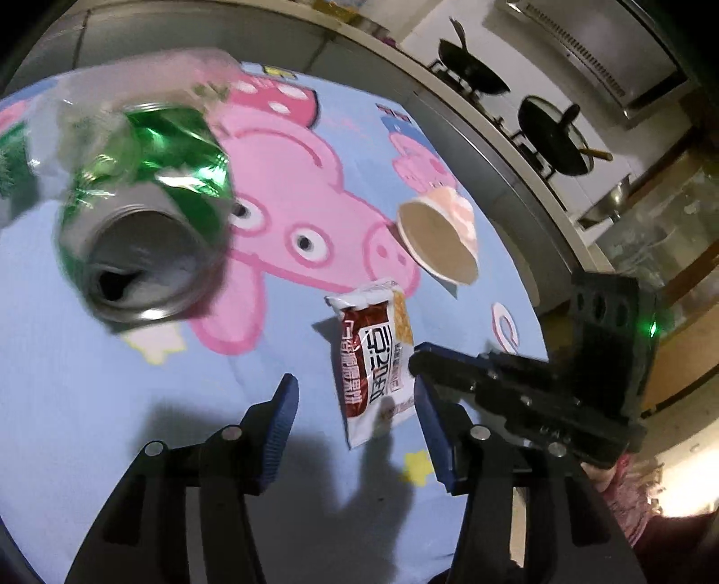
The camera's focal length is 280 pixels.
Q1. Quick one: depth of the surface at (390,529) in meters? Format: JSON
A1. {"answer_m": 0.12}

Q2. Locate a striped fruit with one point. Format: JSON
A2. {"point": null}

Q3. Give the depth of the surface at (321,216) relative to the camera. I need it in meters. Format: JSON
A3. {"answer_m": 0.19}

Q4. In this picture, how far from the camera is the pink paper cup in meters? Format: JSON
A4. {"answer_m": 0.21}

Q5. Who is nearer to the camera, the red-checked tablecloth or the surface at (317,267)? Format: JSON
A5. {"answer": null}

